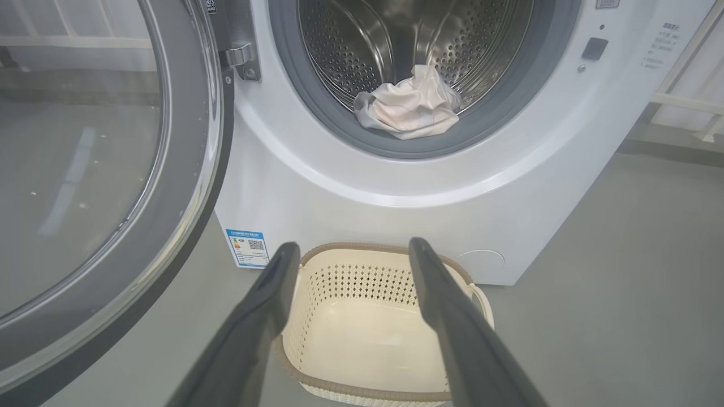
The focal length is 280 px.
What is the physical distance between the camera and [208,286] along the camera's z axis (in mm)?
509

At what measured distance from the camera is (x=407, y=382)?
0.417m

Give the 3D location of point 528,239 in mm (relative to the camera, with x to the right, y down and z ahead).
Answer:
(276, 71, 456)

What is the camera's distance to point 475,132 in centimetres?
35.1

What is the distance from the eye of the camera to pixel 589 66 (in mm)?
298

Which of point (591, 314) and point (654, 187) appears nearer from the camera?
point (591, 314)

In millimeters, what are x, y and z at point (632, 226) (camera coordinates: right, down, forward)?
(736, 78, 728)

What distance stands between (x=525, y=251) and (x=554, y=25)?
349mm

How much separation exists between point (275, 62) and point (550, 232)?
0.473m

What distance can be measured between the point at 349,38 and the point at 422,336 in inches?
22.93

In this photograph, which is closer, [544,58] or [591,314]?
[544,58]

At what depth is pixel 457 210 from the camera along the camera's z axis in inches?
16.33

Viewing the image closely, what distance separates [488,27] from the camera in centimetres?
55.7

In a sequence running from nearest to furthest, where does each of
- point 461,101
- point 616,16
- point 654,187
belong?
point 616,16, point 461,101, point 654,187

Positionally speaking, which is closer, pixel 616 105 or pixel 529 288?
pixel 616 105

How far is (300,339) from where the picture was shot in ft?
1.347

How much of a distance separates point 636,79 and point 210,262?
0.708m

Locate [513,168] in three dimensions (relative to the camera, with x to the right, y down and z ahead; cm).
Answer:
(20.8, -4.0, 37.7)

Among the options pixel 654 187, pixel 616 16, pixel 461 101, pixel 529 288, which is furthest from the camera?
pixel 654 187

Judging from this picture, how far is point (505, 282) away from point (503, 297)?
0.029m

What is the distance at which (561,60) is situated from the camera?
298 mm

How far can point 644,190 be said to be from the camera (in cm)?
87.8

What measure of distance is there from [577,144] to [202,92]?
0.411 metres
